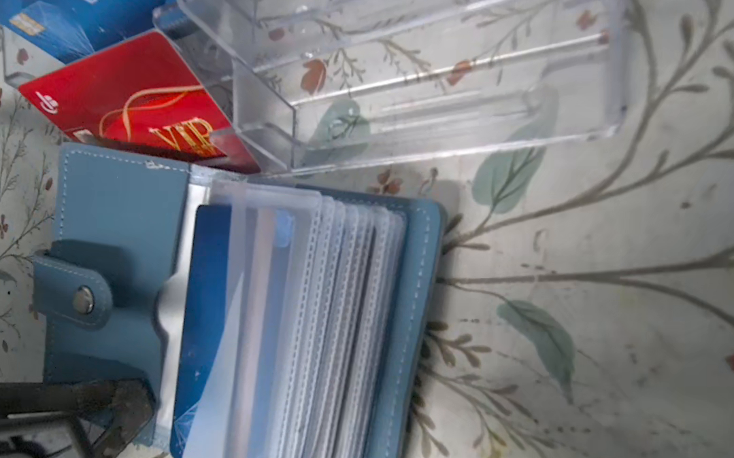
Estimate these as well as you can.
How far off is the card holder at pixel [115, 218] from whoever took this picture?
6.6 inches
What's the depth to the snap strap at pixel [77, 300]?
6.5 inches
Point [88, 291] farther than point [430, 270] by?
1.3 inches
